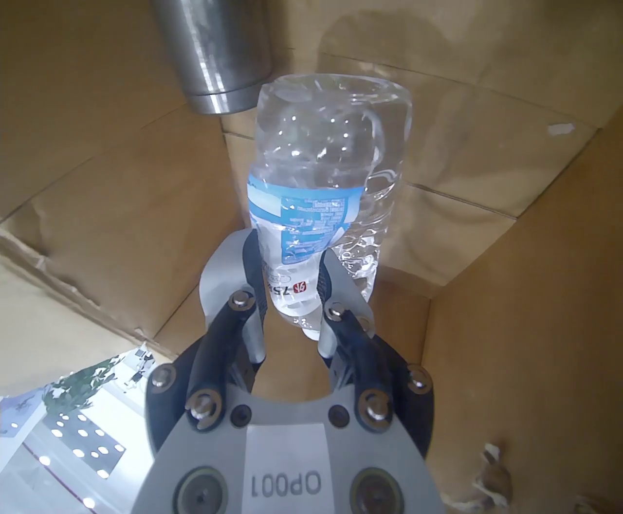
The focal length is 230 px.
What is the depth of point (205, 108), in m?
0.123
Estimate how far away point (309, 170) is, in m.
0.090
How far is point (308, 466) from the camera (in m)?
0.053
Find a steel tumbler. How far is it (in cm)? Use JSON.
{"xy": [218, 49], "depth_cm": 10.3}
